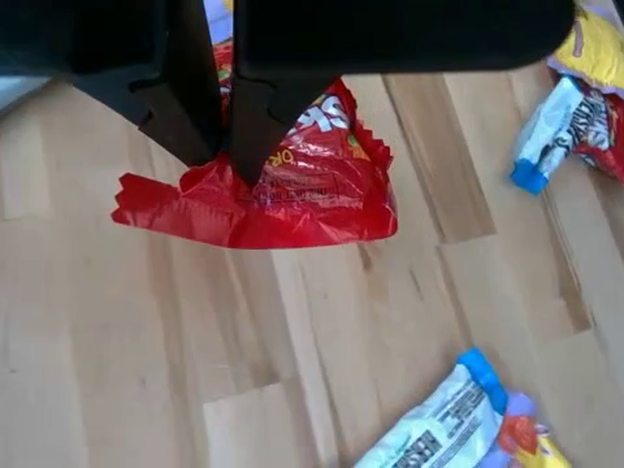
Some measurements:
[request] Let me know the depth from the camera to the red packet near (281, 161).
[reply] 0.110 m
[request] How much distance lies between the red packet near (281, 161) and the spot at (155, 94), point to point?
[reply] 0.052 m
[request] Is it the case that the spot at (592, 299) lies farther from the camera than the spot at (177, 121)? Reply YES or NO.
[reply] YES
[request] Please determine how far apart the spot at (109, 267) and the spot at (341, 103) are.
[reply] 0.112 m
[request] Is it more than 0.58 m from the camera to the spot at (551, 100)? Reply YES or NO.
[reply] NO
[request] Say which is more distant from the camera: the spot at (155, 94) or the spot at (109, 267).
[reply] the spot at (109, 267)
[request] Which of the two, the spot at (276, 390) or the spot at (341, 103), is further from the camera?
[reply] the spot at (276, 390)
